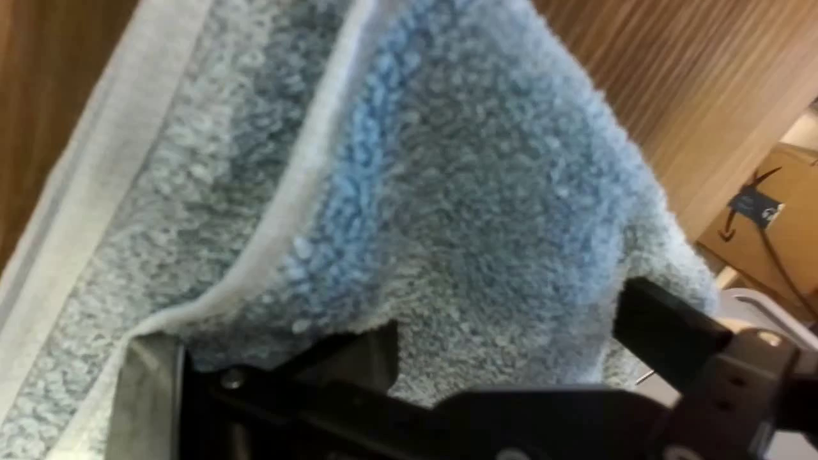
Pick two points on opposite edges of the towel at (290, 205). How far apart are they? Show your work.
True size: about 13.5 cm
Opposite edges: (20, 243), (640, 156)
Apparent size = sqrt((640 - 20)^2 + (243 - 156)^2) = 626 px
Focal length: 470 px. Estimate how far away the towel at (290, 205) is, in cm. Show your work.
Depth = focal length * true size / apparent size = 470 * 13.5 / 626 = 10.1 cm
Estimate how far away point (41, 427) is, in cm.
10.5
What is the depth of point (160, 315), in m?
0.100
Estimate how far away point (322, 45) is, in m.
0.087
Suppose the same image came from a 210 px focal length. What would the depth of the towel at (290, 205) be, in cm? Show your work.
Depth = focal length * true size / apparent size = 210 * 13.5 / 626 = 4.5 cm
